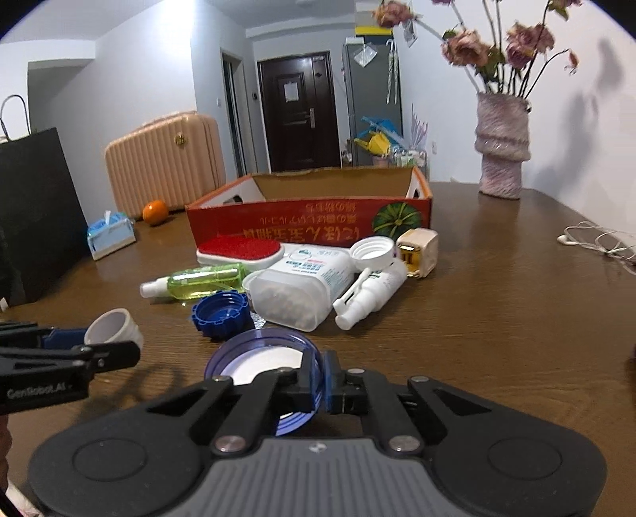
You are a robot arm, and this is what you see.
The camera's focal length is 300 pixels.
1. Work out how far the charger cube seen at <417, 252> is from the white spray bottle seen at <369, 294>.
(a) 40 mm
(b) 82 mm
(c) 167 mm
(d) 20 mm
(b) 82 mm
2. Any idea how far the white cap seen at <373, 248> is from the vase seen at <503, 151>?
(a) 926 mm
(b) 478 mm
(b) 478 mm
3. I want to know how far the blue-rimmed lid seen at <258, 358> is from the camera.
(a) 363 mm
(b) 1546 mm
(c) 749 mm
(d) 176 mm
(d) 176 mm
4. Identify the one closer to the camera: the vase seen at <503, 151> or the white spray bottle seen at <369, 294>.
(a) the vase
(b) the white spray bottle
(b) the white spray bottle
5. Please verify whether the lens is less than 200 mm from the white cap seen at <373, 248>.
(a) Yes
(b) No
(b) No
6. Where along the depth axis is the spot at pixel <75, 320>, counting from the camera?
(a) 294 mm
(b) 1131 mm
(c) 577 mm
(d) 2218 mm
(a) 294 mm
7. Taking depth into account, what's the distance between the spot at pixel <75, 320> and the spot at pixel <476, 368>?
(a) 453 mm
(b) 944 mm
(a) 453 mm
